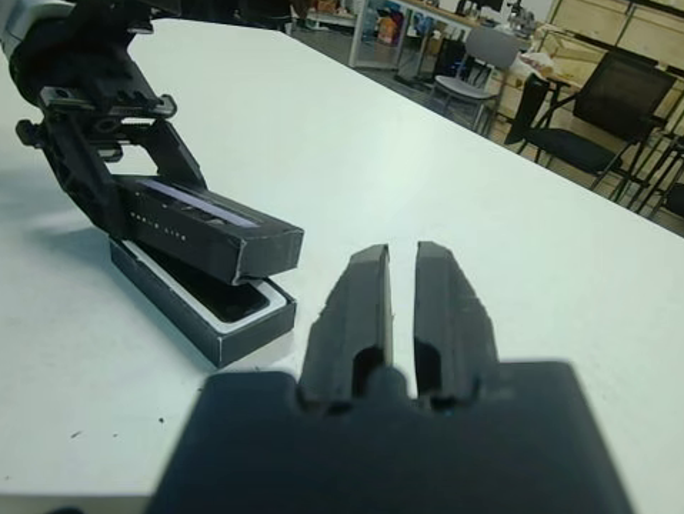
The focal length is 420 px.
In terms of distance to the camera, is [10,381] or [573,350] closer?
[10,381]

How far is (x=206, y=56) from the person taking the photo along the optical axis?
2.185 ft

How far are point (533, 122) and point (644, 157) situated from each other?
60.9 cm

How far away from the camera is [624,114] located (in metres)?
2.038

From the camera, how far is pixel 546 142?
2008 millimetres

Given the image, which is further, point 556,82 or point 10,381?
point 556,82

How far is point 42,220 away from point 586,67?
2.896 meters

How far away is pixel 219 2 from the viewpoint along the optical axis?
84.55 inches

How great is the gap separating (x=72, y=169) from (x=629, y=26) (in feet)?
9.560

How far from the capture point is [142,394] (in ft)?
0.668

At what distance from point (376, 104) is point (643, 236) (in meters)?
0.422

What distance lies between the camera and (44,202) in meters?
0.307

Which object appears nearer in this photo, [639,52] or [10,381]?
[10,381]

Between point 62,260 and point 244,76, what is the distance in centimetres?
45.0

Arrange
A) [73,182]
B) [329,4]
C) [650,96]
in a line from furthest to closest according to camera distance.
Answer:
[329,4] > [650,96] > [73,182]

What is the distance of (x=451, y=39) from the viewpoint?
343.5cm

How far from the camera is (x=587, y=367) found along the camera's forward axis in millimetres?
270

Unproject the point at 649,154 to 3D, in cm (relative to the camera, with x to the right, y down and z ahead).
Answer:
(156.8, -52.8, 200.1)

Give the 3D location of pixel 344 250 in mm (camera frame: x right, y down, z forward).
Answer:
(2, -5, 329)

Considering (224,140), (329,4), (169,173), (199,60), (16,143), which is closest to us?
(169,173)

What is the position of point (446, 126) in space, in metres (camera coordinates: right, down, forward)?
(0.165, -0.207, 0.662)

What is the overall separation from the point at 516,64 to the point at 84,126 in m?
2.631

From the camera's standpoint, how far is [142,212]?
9.70 inches
